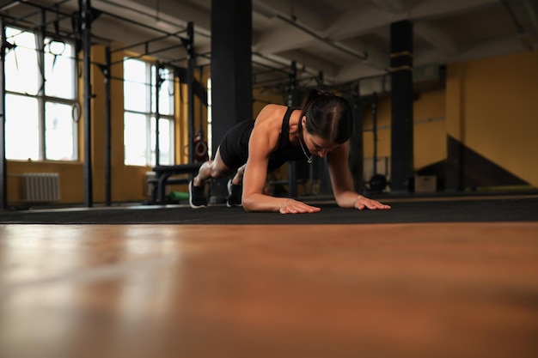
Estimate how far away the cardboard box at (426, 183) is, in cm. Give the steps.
Endpoints: (414, 184), (436, 184)
Actual size ≈ 38.5 cm
Size in pixels = 436 - 414 = 22 px
Focal length ≈ 460 px
Distance from the camera = focal length × actual size / size in pixels = 460 × 38.5 / 22 = 805.0 cm
